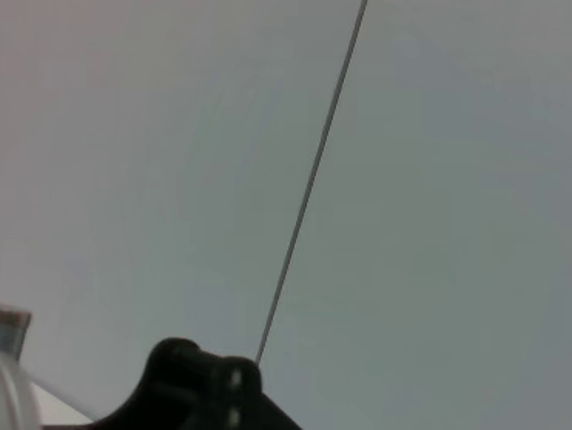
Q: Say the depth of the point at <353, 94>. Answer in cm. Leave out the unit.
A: 54.6
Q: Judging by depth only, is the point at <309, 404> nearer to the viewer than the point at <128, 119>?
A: yes
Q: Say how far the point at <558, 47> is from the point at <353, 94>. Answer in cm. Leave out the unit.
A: 12.3
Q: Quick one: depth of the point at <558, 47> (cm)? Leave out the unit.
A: 47.0
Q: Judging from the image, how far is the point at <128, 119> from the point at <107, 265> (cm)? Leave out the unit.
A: 10.6
